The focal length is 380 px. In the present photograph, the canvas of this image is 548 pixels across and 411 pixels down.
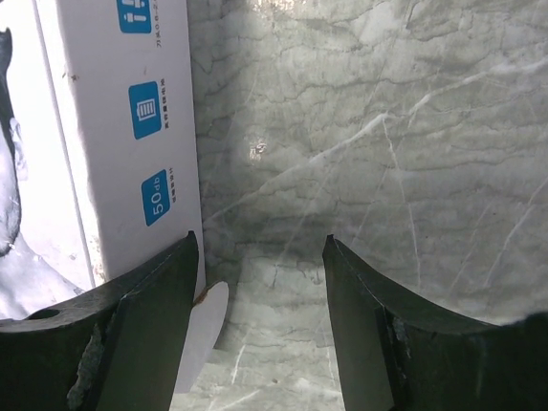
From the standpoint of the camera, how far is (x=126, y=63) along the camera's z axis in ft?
0.334

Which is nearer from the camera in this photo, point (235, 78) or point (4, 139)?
point (4, 139)

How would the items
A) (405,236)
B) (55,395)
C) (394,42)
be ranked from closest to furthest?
1. (55,395)
2. (394,42)
3. (405,236)

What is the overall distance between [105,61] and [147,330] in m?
0.068

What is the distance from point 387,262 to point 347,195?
1.26 inches

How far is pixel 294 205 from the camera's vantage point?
150 mm

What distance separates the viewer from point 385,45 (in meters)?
0.118

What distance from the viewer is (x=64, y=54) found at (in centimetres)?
8.3

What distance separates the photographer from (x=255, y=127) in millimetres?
142

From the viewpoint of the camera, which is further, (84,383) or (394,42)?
(394,42)

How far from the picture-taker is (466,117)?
120 mm

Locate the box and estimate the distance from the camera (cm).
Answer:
[103,117], 9.6 cm

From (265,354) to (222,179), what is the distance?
0.093 metres

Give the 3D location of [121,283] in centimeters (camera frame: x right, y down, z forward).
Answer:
(-3.9, 2.0, 9.7)

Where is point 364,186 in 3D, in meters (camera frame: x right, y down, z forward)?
(0.033, -0.007, 0.139)

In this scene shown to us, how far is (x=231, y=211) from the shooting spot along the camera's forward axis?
6.29 inches

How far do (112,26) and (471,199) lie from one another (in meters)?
0.123

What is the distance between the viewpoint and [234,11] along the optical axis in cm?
12.7
